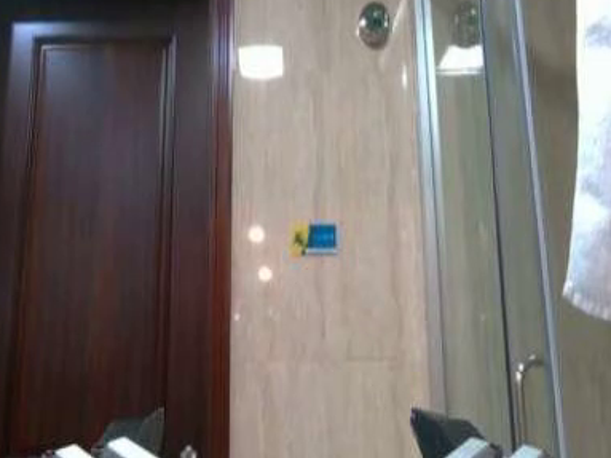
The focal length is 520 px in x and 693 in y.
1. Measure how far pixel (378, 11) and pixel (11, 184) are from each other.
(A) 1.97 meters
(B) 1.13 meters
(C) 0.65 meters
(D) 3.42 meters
B
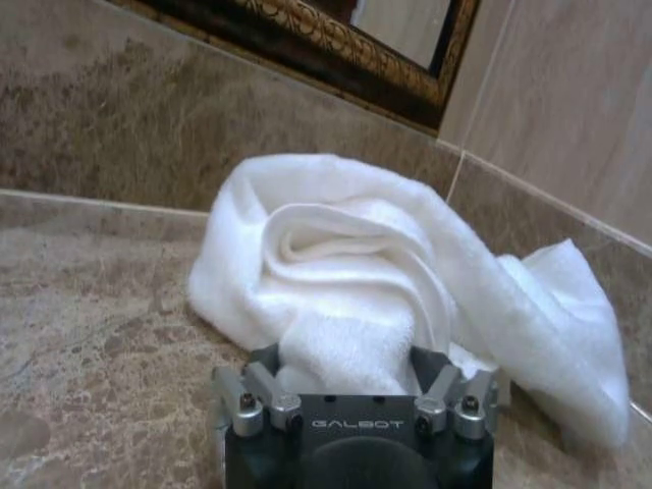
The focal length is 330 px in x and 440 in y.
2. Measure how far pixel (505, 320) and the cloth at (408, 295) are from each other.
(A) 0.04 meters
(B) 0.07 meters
B
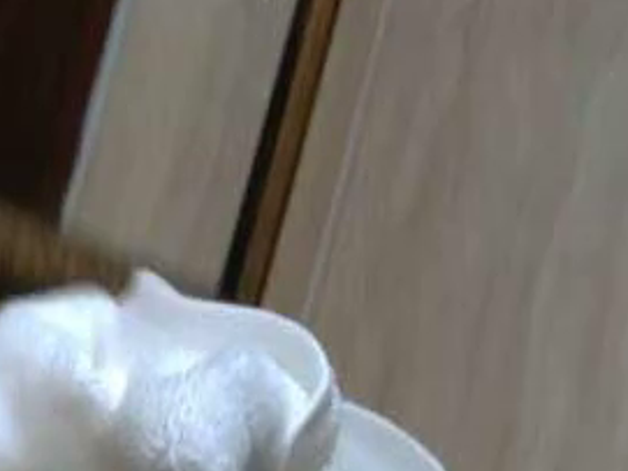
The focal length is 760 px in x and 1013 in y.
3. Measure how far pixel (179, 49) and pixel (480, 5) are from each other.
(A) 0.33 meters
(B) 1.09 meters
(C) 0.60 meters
A
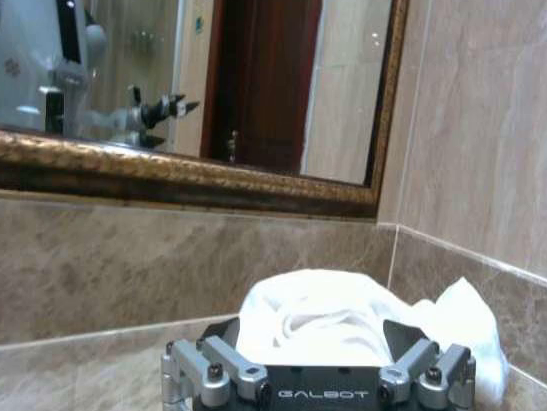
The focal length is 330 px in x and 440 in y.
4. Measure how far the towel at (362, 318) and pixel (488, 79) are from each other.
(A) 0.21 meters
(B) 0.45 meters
B
